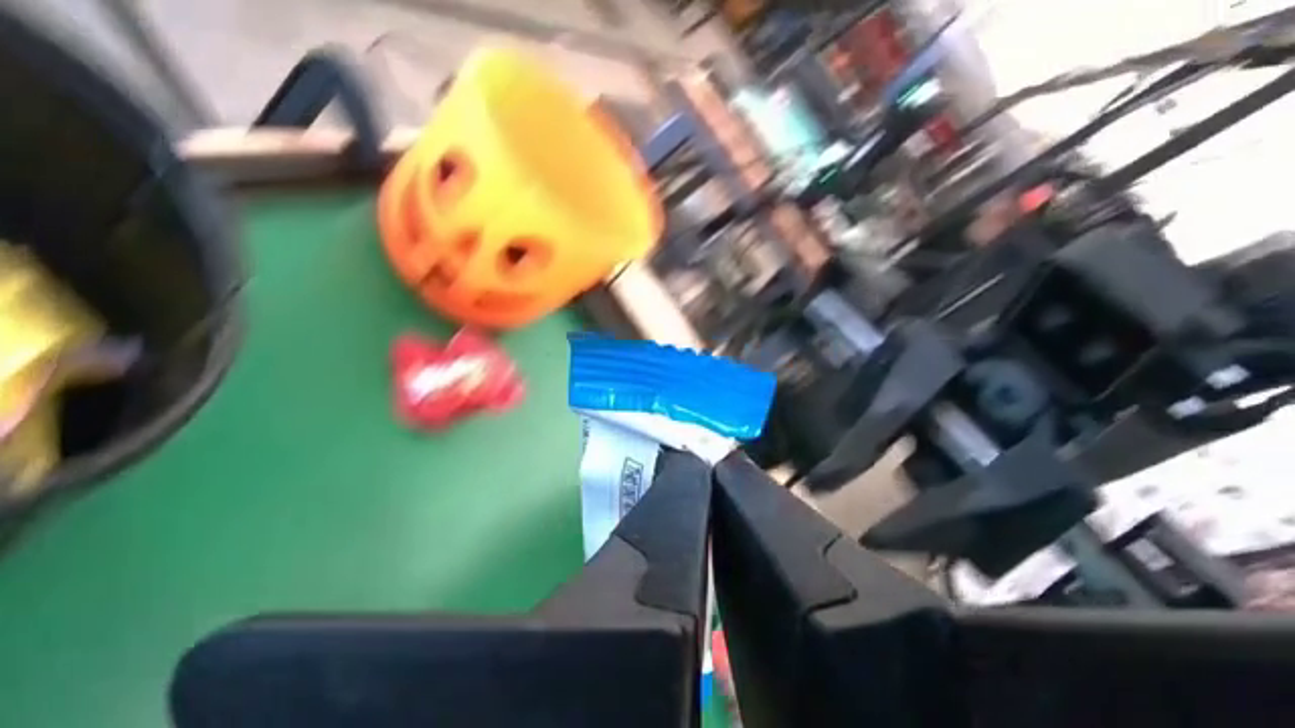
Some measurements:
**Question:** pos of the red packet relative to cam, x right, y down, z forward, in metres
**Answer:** (-0.124, 0.005, 0.414)

